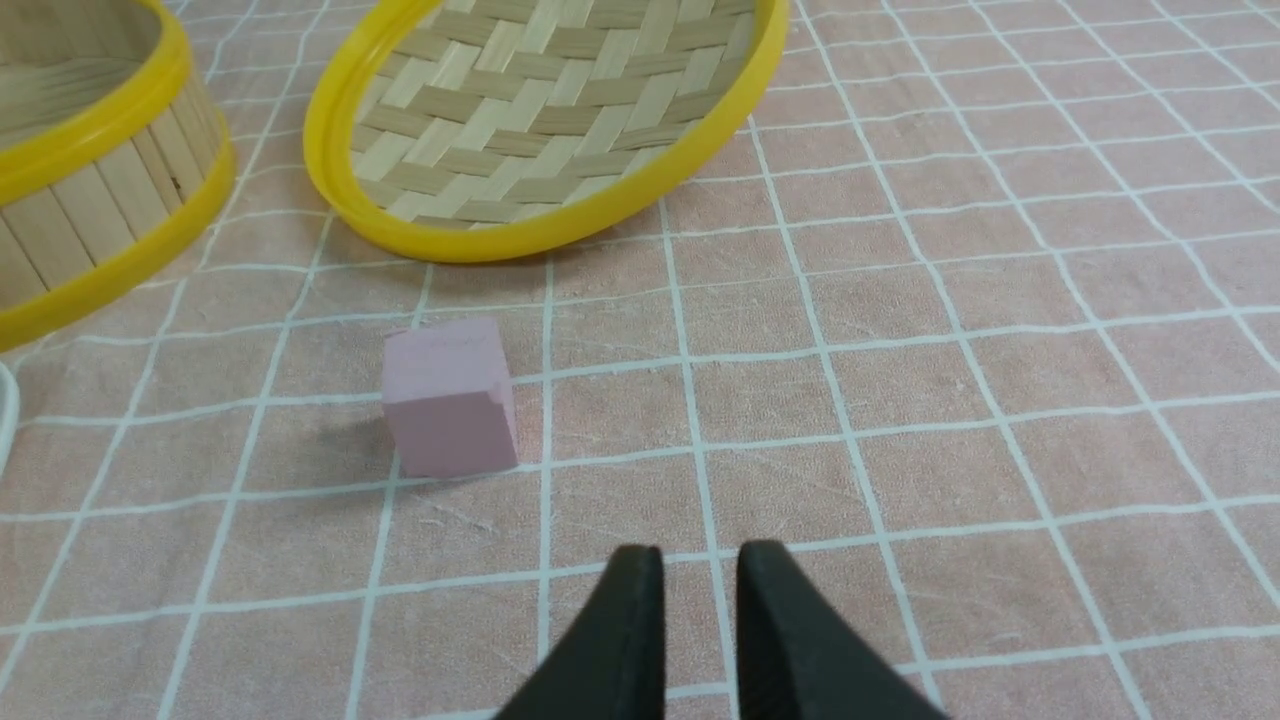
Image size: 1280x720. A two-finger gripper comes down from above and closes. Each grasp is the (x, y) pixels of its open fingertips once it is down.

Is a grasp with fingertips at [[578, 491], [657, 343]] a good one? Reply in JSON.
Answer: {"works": false, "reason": "misses"}

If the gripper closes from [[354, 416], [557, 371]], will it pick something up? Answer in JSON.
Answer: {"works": true}

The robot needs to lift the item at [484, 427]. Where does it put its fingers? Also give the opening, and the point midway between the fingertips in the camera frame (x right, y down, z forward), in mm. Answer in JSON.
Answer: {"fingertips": [[369, 435], [548, 404]], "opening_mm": 56, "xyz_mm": [-63, 14, 288]}

